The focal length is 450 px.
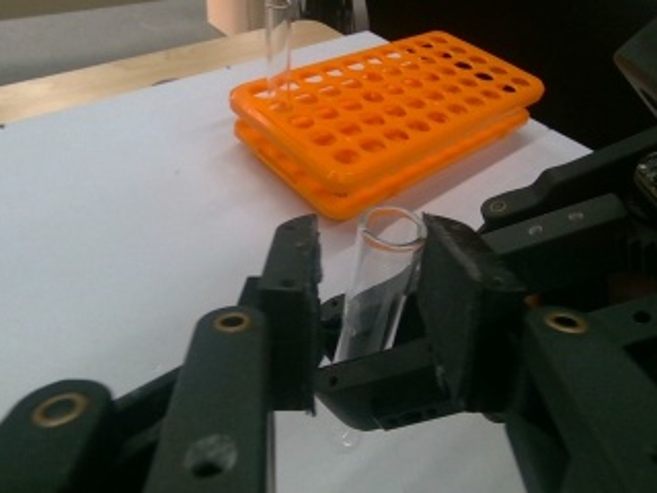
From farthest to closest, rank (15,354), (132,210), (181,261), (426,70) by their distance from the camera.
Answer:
(426,70) → (132,210) → (181,261) → (15,354)

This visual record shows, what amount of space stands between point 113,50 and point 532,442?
2150 millimetres

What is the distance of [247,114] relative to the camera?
0.297 m

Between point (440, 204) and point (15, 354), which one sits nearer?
point (15, 354)

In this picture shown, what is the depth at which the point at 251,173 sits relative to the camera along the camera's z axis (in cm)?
32.2

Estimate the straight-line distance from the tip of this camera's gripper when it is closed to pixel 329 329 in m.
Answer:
0.026

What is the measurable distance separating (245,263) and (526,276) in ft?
0.574

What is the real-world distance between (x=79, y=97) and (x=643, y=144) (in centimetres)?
43.1

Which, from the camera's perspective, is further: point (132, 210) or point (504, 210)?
point (132, 210)

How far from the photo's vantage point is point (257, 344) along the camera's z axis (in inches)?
2.73

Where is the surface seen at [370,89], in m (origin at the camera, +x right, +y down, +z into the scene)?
(0.031, -0.117, 0.331)

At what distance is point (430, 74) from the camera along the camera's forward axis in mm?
363

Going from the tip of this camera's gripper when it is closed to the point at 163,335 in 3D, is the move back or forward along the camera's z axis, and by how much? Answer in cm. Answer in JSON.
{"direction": "forward", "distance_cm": 11.3}

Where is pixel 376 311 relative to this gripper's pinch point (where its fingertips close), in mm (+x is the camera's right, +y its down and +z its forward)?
(4, 11, 5)

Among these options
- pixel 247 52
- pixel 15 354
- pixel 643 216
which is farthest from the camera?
pixel 247 52

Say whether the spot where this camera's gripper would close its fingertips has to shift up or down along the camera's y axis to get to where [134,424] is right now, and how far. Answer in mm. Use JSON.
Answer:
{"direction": "down", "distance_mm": 21}

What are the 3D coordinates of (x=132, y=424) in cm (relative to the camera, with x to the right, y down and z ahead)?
(-3.0, 2.7, 6.7)

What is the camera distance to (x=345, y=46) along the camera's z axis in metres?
0.494

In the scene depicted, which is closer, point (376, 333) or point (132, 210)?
point (376, 333)

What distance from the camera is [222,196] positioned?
303 millimetres

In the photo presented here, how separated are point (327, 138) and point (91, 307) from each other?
16.9 cm

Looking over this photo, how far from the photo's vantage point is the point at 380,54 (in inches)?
14.76

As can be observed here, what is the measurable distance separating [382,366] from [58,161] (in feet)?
0.974

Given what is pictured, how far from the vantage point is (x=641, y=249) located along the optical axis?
110 millimetres

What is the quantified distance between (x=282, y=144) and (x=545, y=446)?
0.795 ft

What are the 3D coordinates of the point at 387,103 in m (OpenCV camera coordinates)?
(0.042, -0.103, 0.320)

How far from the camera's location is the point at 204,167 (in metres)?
0.321
